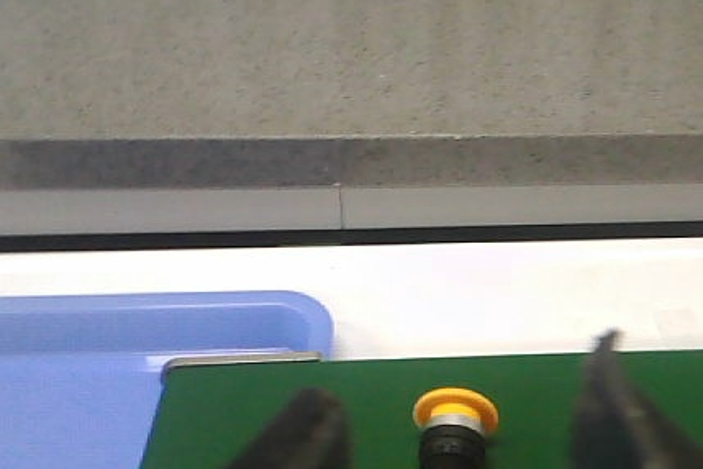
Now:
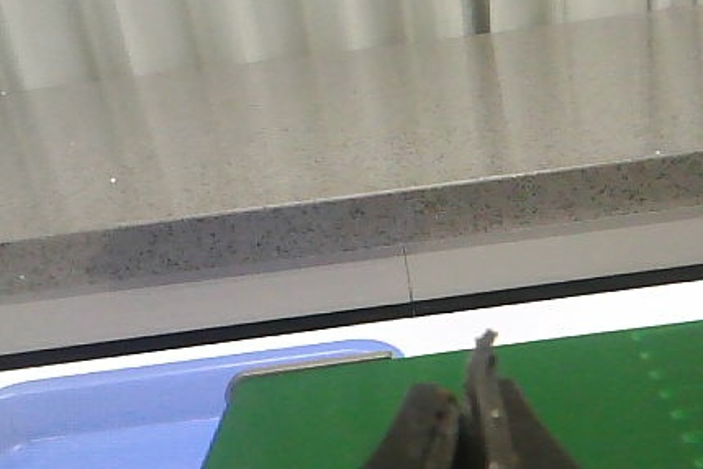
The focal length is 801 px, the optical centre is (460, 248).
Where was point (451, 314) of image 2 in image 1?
[380, 246]
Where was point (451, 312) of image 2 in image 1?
[380, 244]
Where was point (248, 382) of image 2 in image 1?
[181, 371]
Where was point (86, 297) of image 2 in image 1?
[11, 198]
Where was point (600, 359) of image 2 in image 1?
[510, 390]
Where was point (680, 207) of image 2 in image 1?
[611, 179]
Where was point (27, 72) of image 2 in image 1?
out of view
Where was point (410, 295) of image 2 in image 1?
[341, 224]
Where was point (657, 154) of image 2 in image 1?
[599, 132]
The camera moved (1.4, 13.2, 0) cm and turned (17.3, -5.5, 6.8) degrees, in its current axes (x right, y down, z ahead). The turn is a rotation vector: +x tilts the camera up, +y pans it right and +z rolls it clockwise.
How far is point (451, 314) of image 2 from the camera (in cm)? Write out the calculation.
Same point in image 1: (380, 246)
Lens distortion: small
With the camera's turn undone = (380, 246) rotated by (-17.3, 5.5, -6.8) degrees = (471, 500)
Disparity in y = 500 - 314 = 186 px
Pixels from centre = 500 - 248 = 252 px
Depth = (focal length · move down - pixels from centre · move ahead) / disparity = (801 · 13.2 - 252 · 0) / 186 = (10573.2 - 0) / 186 = 10573.2 / 186 = 56.8 cm
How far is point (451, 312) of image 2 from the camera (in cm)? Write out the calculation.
Same point in image 1: (380, 244)
Lens distortion: small
With the camera's turn undone = (380, 244) rotated by (-17.3, 5.5, -6.8) degrees = (471, 498)
Disparity in y = 498 - 312 = 186 px
Pixels from centre = 498 - 248 = 250 px
Depth = (focal length · move down - pixels from centre · move ahead) / disparity = (801 · 13.2 - 250 · 0) / 186 = (10573.2 - 0) / 186 = 10573.2 / 186 = 56.8 cm
